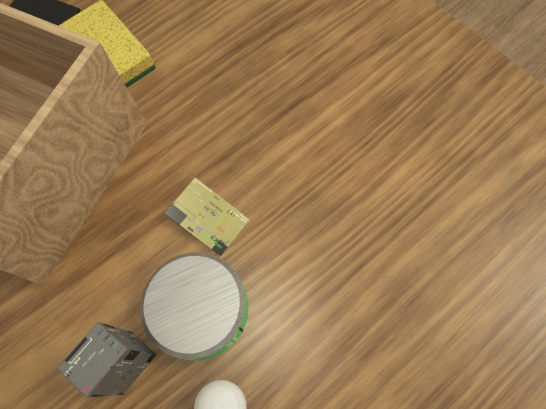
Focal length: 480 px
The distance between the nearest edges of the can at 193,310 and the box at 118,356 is 0.3 in.
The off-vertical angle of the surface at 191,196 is 75°.
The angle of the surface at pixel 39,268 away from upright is 0°.
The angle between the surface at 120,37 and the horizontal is 0°.
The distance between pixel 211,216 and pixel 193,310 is 3.7 in.
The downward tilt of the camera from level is 69°.
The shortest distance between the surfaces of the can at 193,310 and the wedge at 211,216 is 0.3 in.
